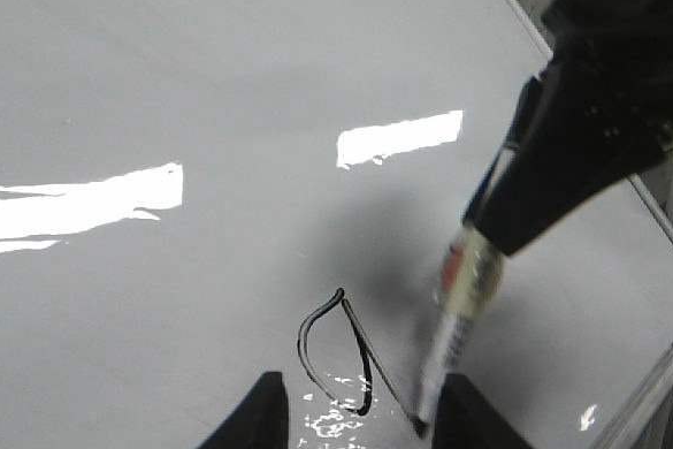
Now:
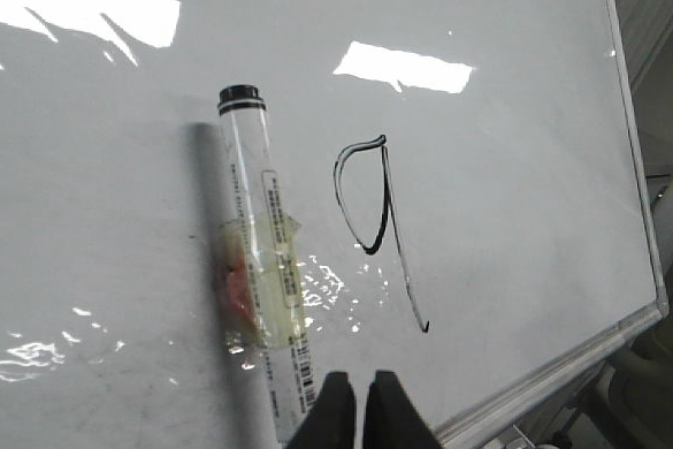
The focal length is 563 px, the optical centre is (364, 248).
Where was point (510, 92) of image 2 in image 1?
[459, 180]
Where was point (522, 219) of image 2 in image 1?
[520, 295]
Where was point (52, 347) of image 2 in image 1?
out of view
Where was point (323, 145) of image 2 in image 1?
[279, 331]
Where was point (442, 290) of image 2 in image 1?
hidden
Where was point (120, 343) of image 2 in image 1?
out of view
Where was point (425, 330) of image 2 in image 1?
out of view
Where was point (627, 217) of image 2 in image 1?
[638, 233]
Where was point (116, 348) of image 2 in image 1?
out of view
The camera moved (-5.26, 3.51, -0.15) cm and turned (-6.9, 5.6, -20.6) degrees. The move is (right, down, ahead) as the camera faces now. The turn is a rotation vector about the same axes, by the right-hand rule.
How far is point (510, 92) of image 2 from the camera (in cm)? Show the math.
In image 1: (459, 180)
Lens distortion: small
Without the rotation = (459, 180) rotated by (6.9, -5.6, 20.6) degrees = (435, 141)
Parallax in x = 435 - 510 = -75 px
Pixels from centre = 435 - 364 = 71 px
Depth = (focal length * move right - pixels from centre * move ahead) / parallax = (563 * (-5.26) - 71 * (-0.15)) / (-75) = (-2961.38 - (-10.65)) / (-75) = -2950.73 / (-75) = 39.3 cm
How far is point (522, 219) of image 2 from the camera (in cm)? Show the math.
In image 1: (520, 295)
Lens distortion: small
Without the rotation = (520, 295) rotated by (6.9, -5.6, 20.6) degrees = (449, 269)
Parallax in x = 449 - 522 = -73 px
Pixels from centre = 449 - 364 = 85 px
Depth = (focal length * move right - pixels from centre * move ahead) / parallax = (563 * (-5.26) - 85 * (-0.15)) / (-73) = (-2961.38 - (-12.75)) / (-73) = -2948.63 / (-73) = 40.4 cm
